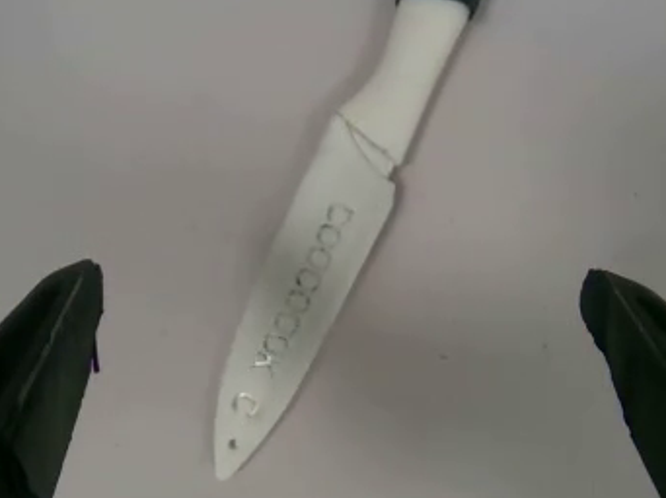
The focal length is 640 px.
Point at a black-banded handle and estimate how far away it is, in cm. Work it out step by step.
Location: (415, 65)
Edge pixels: (388, 33), (446, 60)
Span in pixels = √((446 − 388)² + (60 − 33)²) = 64 px
True span ≈ 1.9 cm
Distance = focal length × true span / span in pixels = 640 × 1.9 / 64 = 19.0 cm
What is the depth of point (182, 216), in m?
0.196
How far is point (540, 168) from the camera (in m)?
0.192
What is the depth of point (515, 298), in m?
0.192
